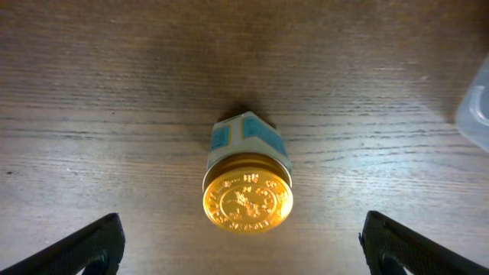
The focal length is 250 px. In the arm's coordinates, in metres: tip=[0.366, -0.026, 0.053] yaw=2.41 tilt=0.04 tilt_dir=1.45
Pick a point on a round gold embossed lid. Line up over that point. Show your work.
Round gold embossed lid: pixel (248, 201)
Spot straight below the gripper: (242, 204)
Gap right in the picture ≈ 0.002 m
Gap up in the picture ≈ 0.002 m
Picture right, in the arm's axes = (cos(yaw), sin(yaw)) = (cos(2.41), sin(2.41)) = (-0.744, 0.668)
Picture up, in the arm's axes = (-sin(yaw), cos(yaw)) = (-0.668, -0.744)
Move = gap right × picture right + gap up × picture up = 0.002 × (-0.744, 0.668) + 0.002 × (-0.668, -0.744) = (-0.003, 0.000) m
Goal = tip + move = (0.366, -0.026) + (-0.003, 0.000) = (0.363, -0.026) m
Length of the move = √((-0.003)² + 0.000²) = 0.003 m
Lined up already (within 0.02 m)? 0.003 < 0.02, so yes
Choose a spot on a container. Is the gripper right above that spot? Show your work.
Container: pixel (247, 183)
Spot straight below the gripper: (242, 204)
Gap right in the picture ≈ 0.002 m
Gap up in the picture ≈ 0.011 m
Picture right, in the arm's axes = (cos(yaw), sin(yaw)) = (cos(2.41), sin(2.41)) = (-0.744, 0.668)
Picture up, in the arm's axes = (-sin(yaw), cos(yaw)) = (-0.668, -0.744)
Move = gap right × picture right + gap up × picture up = 0.002 × (-0.744, 0.668) + 0.011 × (-0.668, -0.744) = (-0.009, -0.007) m
Goal = tip + move = (0.366, -0.026) + (-0.009, -0.007) = (0.357, -0.033) m
Length of the move = √((-0.009)² + (-0.007)²) = 0.011 m
Lined up (within 0.02 m)? 0.011 < 0.02, so yes
